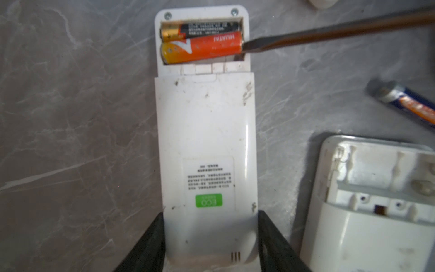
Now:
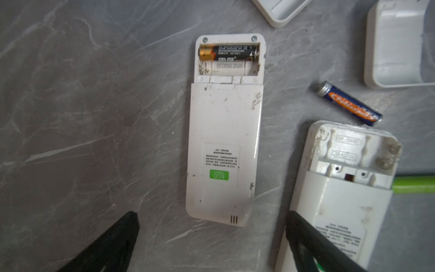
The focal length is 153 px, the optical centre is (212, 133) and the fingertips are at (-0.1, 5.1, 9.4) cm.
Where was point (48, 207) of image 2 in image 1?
[33, 242]
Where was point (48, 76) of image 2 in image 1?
[19, 84]
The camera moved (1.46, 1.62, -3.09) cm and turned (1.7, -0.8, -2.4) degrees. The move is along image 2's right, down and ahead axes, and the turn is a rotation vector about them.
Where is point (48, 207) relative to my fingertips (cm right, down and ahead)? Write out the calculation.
Match in image 1: (33, 242)
Lens distortion: small
Corrected for the turn = (33, 242) rotated by (-1.7, 0.8, 2.4) degrees = (30, 239)
Shift in y = 239 − 207 = 32 px
Pixels from centre = 239 − 133 = 106 px
Depth = (focal length × move down − pixels from centre × move ahead) / shift = (153 × 1.62 − 106 × (-3.09)) / 32 = (247.86 − (-327.54)) / 32 = 575.4 / 32 = 18.0 cm
Right of the camera ≈ -19.4 cm
Down from the camera ≈ 8.2 cm
Offset = (right, down, depth) − fingertips = (-19.4, 8.2, 18.0) − (-0.1, 5.1, 9.4) = (-19.3, 3.1, 8.6) cm
If I closed now, would that point be between the fingertips? no
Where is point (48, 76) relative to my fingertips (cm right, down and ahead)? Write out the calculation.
Match in image 1: (19, 84)
Lens distortion: small
Corrected for the turn = (19, 84) rotated by (-1.7, 0.8, 2.4) degrees = (28, 82)
Shift in x = 28 − 48 = -20 px
Pixels from centre = 28 − 212 = -184 px
Depth = (focal length × move right − pixels from centre × move ahead) / shift = (153 × 1.46 − (-184) × (-3.09)) / (-20) = (223.38 − 568.56) / (-20) = -345.18 / (-20) = 17.3 cm
Right of the camera ≈ -18.6 cm
Down from the camera ≈ -6.1 cm
Offset = (right, down, depth) − fingertips = (-18.6, -6.1, 17.3) − (-0.1, 5.1, 9.4) = (-18.5, -11.2, 7.9) cm
If I closed now, would that point be between the fingertips? no
